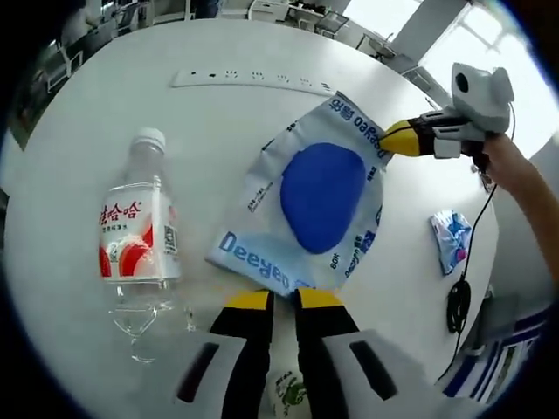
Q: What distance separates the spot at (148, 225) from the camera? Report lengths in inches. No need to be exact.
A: It's 3 inches away.
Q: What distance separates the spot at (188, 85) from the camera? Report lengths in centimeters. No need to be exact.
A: Roughly 19 centimeters from the viewpoint.
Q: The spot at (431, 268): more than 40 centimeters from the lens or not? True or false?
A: False.
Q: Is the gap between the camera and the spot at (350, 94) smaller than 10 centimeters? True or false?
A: False.
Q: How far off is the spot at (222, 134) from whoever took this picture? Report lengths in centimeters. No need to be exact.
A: Around 17 centimeters.
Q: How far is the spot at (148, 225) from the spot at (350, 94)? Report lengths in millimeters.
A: 382 millimeters or so.
